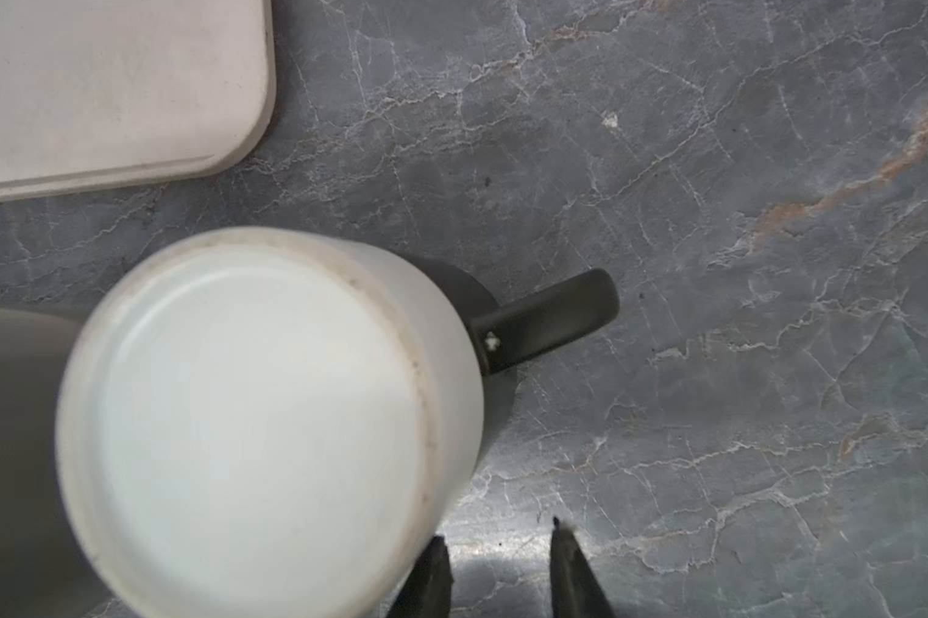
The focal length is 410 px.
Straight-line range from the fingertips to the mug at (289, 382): 2.3 in.
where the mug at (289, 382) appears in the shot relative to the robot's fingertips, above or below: Above.
